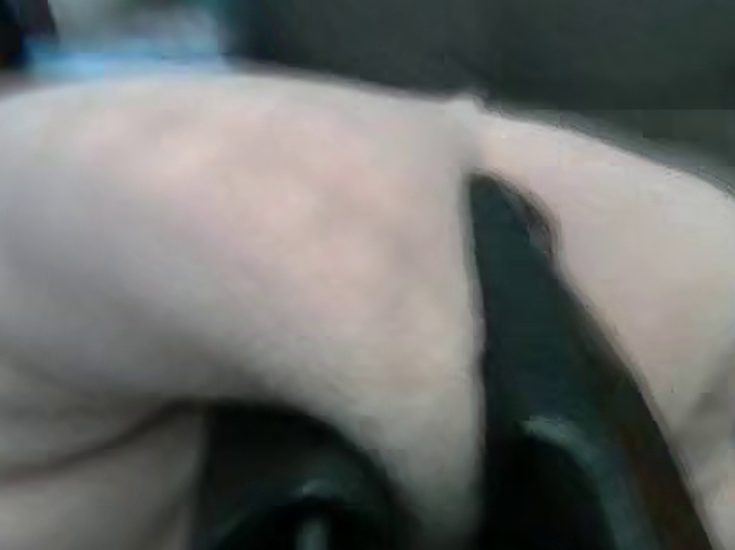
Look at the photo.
what depth is the spot at (567, 232) at
No need to be exact. Say it as you would aloud.
three inches
Which has more distance from the camera: the spot at (273, 239) or the spot at (567, 223)?
the spot at (567, 223)
I want to know how far the spot at (603, 161) is from the camera. No need to be exact. Say it as you would aloud.
four inches
Depth to the spot at (712, 243), please. No need to be exact. Say it as you would aloud.
three inches
Along the viewing direction, how far away is the spot at (273, 213)? No need to be exact. Say it as you would aloud.
two inches
Find out if the spot at (119, 137) is farther than 5.9 inches from the camera
Yes or no?
no
How far is the spot at (119, 137) to the spot at (567, 232)? No need to be exact. Say it as you would aloud.
two inches
What distance is there between the spot at (567, 223) and the spot at (273, 239)? No need to be exact. Say it as you would aloud.
two inches
